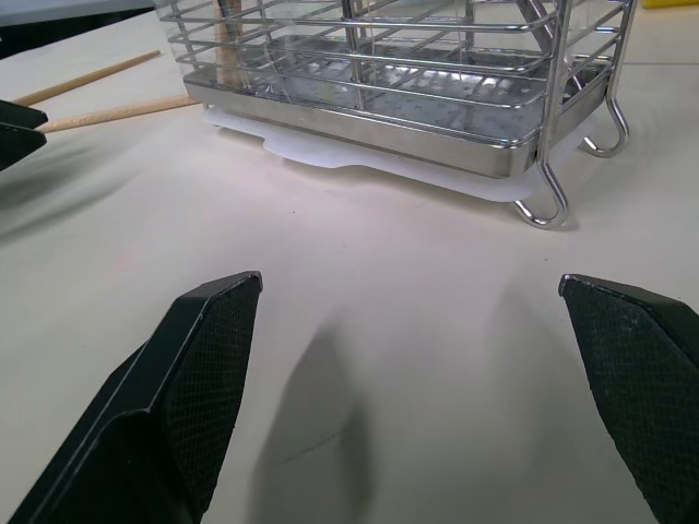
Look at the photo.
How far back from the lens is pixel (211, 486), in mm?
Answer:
Pixel (211, 486) sits about 71 mm away.
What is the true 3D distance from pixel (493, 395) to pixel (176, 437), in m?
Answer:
Around 0.072 m.
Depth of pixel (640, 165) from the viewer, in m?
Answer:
The depth is 0.165 m.
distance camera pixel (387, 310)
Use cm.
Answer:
It's roughly 12.8 cm from the lens.
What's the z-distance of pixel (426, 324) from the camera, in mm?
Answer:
121 mm, roughly.
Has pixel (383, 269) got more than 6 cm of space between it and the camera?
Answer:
Yes
